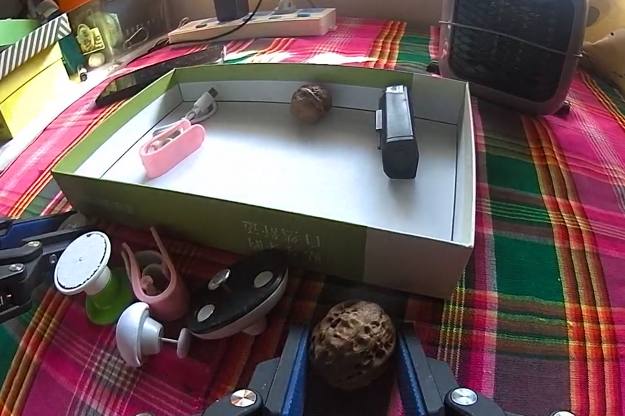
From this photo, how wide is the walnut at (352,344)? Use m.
0.027 m
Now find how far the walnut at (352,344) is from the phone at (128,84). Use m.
0.381 m
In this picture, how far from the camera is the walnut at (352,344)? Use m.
0.101 m
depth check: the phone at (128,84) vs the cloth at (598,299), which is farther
the phone
